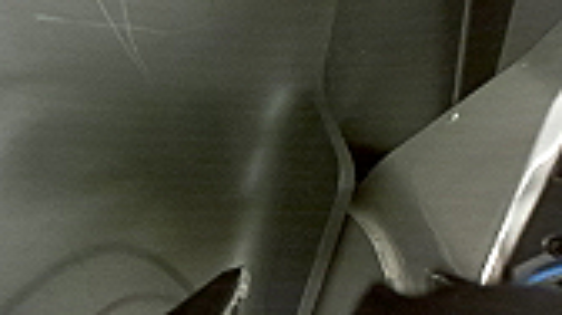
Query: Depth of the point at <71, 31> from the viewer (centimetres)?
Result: About 13.0 cm
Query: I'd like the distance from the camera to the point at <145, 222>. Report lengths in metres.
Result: About 0.161 m
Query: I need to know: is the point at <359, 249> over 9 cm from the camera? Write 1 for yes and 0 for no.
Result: 1
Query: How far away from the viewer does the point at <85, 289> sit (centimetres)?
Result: About 15.3 cm
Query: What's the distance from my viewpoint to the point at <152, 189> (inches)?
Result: About 6.2 in
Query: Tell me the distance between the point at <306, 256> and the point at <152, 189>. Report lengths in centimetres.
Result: About 9.1 cm
